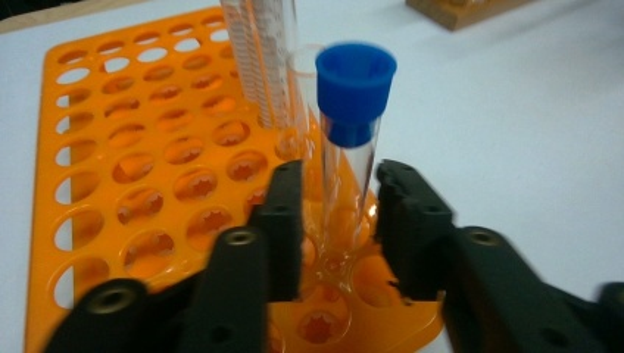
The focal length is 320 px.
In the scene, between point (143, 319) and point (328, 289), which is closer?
point (143, 319)

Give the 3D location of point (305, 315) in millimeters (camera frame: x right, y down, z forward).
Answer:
(-2, 38, 88)

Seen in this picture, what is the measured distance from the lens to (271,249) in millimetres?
74

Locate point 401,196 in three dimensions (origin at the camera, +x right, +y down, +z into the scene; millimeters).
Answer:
(23, 5, 82)

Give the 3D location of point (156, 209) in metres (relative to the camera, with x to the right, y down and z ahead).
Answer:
(-0.064, 0.013, 0.131)

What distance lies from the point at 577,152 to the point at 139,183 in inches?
9.86

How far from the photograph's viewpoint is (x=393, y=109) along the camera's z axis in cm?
23.0

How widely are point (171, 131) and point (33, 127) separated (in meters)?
0.15

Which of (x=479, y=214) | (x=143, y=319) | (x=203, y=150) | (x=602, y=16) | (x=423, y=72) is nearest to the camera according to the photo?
(x=143, y=319)

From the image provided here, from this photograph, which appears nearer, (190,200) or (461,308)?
(461,308)

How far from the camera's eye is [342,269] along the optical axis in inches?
3.64

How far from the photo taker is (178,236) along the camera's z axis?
0.12 metres

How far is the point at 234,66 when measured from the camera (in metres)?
0.18

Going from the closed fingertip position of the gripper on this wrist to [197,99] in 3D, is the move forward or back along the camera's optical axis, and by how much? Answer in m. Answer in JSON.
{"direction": "forward", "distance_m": 0.054}

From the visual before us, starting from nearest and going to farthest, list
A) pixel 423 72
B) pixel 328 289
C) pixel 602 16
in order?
1. pixel 328 289
2. pixel 423 72
3. pixel 602 16

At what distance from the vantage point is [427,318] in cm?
8.8

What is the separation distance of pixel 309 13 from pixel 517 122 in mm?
217

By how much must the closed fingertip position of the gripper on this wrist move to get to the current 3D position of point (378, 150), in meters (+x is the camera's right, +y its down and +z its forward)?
(0.033, -0.024, 0.092)

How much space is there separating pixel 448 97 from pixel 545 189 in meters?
0.09

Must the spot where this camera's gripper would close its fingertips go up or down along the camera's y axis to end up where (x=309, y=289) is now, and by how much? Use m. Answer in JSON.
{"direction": "down", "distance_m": 0.024}

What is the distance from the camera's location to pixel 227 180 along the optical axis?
0.439ft

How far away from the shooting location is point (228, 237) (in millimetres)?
70

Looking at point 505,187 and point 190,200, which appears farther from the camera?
point 505,187

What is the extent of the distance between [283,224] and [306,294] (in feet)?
0.10

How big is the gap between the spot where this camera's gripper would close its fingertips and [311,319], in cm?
4.2

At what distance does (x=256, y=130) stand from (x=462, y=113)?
0.15m

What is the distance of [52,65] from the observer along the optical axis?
190 millimetres
